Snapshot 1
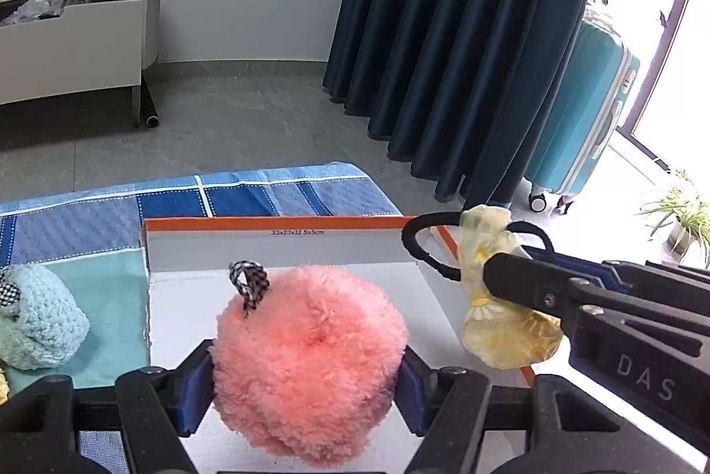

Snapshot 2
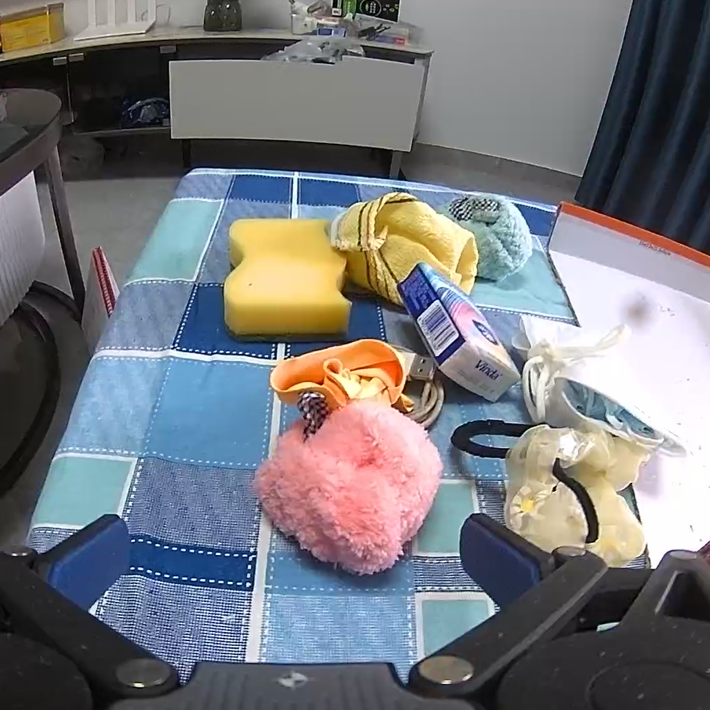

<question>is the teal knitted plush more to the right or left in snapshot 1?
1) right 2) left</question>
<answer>2</answer>
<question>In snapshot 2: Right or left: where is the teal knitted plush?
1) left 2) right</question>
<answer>2</answer>
